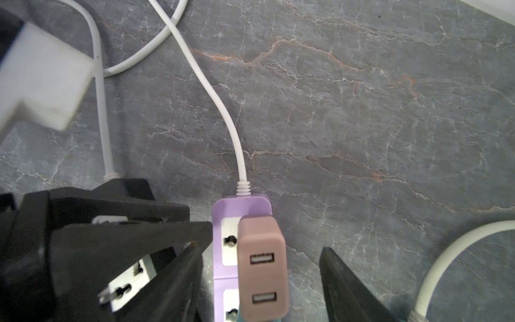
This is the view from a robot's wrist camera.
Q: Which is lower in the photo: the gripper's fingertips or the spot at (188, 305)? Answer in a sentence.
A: In the photo, the spot at (188, 305) appears lower than the gripper's fingertips.
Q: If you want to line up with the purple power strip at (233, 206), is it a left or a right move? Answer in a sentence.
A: I'm going with left.
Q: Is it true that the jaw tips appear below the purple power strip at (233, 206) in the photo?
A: Yes.
